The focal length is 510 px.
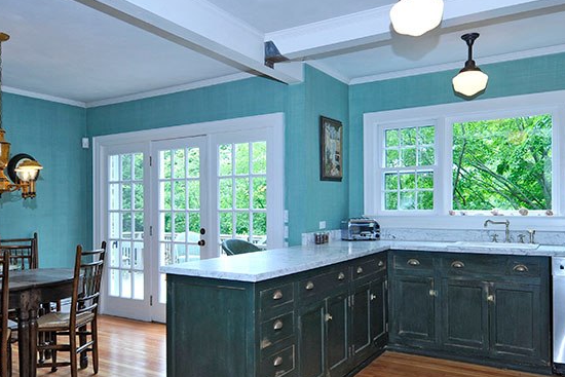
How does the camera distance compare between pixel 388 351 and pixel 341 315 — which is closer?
pixel 341 315

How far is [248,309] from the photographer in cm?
252

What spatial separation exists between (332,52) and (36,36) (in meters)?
2.27

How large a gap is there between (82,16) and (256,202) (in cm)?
224

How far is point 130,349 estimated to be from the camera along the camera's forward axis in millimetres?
4390

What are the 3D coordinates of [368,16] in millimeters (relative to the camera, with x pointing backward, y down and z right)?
(-3708, -1219, 604)

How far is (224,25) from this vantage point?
12.0 feet

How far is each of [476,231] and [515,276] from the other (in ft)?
2.71

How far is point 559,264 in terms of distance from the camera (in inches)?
148

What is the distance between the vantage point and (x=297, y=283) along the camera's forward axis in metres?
2.89

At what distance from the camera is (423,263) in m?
4.22

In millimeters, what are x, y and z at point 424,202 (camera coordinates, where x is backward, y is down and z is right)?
(-5018, 143, 1368)

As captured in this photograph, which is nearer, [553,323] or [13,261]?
[553,323]

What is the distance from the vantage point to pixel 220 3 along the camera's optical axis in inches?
136

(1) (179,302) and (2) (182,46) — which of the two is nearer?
(1) (179,302)

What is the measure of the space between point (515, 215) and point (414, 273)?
1099mm

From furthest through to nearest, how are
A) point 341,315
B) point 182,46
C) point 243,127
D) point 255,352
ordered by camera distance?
point 243,127, point 182,46, point 341,315, point 255,352

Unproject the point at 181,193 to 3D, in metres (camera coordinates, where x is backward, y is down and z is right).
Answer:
(-5.40, 0.06, -1.09)

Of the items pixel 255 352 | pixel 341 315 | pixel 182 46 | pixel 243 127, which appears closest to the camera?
pixel 255 352

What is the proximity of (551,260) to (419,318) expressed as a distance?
1.08m

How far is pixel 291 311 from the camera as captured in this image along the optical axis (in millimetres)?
2830

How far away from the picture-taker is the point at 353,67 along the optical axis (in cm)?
491

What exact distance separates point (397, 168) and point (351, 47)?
159 centimetres
